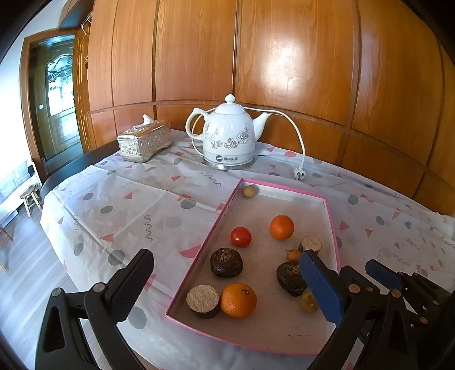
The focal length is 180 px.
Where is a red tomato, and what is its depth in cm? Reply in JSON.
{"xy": [241, 236], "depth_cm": 24.2}
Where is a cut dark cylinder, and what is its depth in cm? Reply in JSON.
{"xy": [226, 263], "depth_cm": 20.1}
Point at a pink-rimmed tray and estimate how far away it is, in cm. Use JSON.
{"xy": [277, 326], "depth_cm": 15.2}
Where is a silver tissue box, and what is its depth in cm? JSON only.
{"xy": [139, 143], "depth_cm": 45.9}
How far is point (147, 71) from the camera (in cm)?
56.1
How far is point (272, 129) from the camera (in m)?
0.520
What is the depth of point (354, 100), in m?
0.349
